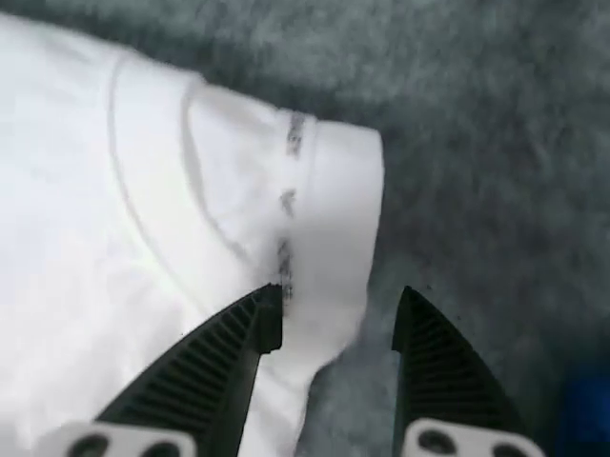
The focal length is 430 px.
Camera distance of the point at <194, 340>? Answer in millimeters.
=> 101
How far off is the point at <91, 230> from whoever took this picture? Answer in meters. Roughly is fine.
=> 0.13
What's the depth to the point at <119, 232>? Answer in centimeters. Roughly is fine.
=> 13
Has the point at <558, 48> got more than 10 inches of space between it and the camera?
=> No
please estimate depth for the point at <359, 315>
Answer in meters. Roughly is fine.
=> 0.14
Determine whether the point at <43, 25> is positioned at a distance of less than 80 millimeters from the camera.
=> No
